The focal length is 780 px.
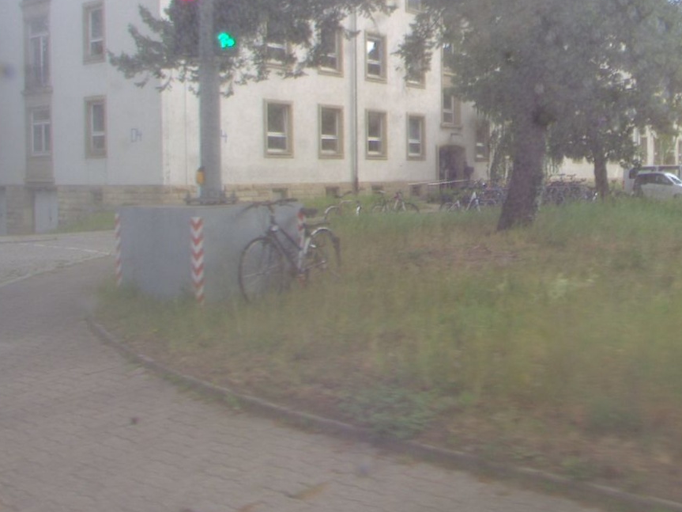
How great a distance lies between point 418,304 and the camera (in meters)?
7.48

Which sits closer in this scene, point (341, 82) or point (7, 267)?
point (7, 267)

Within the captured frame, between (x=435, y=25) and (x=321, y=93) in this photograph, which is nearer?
(x=435, y=25)

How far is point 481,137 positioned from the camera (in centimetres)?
4488

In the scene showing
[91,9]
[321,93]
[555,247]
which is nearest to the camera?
[555,247]

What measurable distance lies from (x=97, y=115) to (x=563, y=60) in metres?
23.9

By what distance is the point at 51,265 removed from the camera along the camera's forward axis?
47.2 feet

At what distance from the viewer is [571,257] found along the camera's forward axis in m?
10.7

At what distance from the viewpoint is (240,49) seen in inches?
337

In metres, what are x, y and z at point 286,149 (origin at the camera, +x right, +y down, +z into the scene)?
(-2.18, -4.25, 32.63)

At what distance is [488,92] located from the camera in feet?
92.9

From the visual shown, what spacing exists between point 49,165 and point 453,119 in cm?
1927

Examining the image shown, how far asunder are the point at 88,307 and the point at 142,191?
69.6 ft

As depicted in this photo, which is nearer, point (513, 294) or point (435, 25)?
point (513, 294)

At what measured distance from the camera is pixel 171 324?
7.12 meters

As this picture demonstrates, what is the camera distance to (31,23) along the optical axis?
113 feet

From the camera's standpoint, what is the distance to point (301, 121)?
32858 millimetres

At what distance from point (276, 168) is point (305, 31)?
19.7m

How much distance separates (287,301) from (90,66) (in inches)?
1046

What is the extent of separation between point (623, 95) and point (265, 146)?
14076 mm

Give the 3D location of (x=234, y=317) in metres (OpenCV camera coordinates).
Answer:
(-0.88, 0.50, 6.95)

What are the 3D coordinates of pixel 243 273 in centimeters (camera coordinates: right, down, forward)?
(-91, 15, 782)

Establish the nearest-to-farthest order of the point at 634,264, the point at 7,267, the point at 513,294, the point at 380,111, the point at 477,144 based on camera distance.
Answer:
the point at 513,294, the point at 634,264, the point at 7,267, the point at 380,111, the point at 477,144
